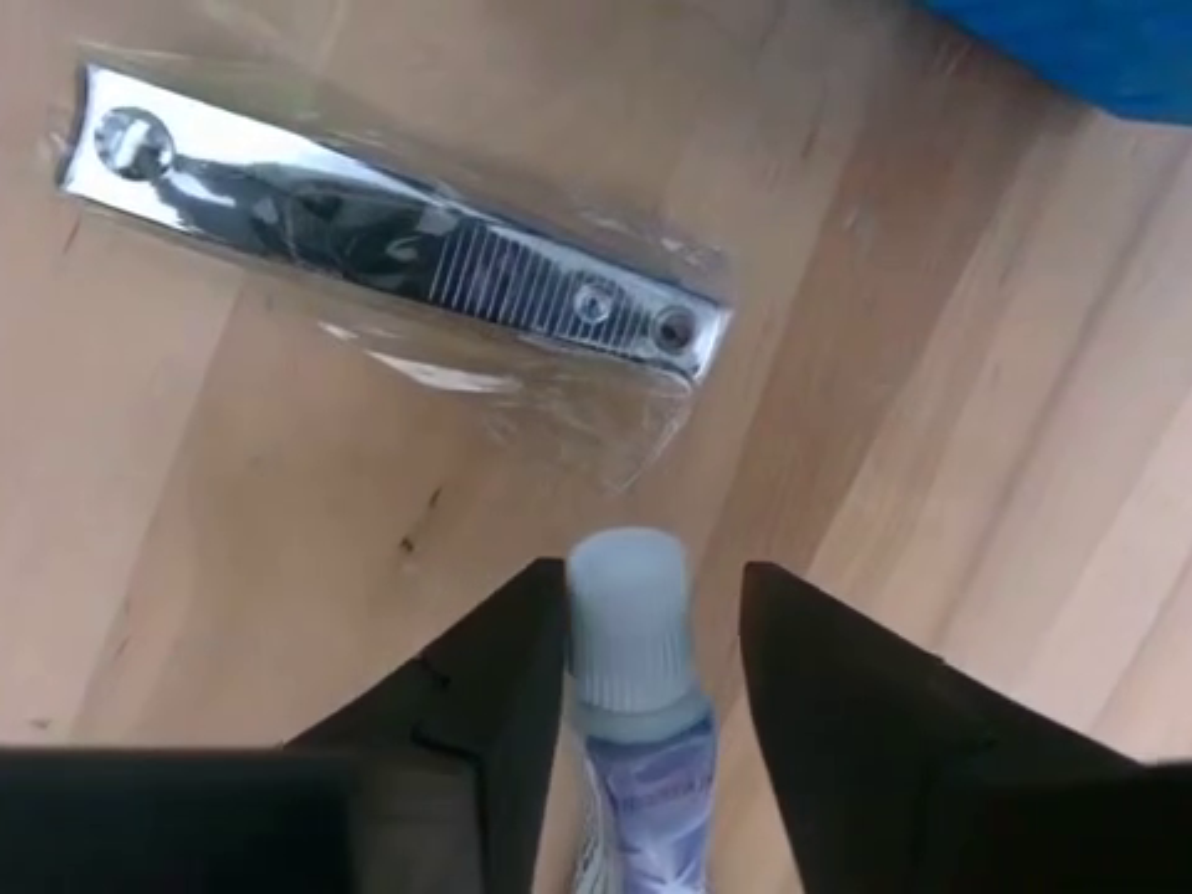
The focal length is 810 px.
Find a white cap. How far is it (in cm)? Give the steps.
Pixel: (632, 654)
Opposite edges: (618, 529), (637, 712)
Size in the image = √((637 - 618)² + (712 - 529)²) = 184 px
Physical size ≈ 2.3 cm
Depth = focal length · physical size / size in the image = 810 · 2.3 / 184 = 10.1 cm
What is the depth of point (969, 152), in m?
0.12
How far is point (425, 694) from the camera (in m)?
0.07
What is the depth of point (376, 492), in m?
0.12
